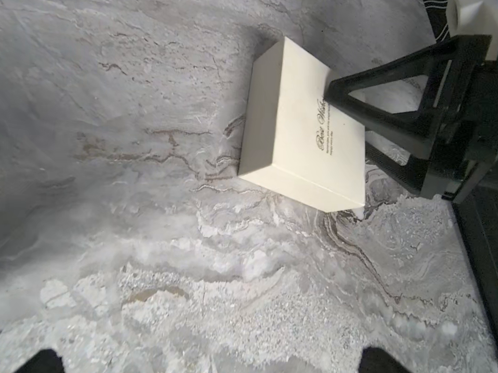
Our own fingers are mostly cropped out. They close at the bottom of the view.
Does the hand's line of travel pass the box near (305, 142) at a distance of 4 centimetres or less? no
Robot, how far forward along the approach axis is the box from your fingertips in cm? about 14.7 centimetres
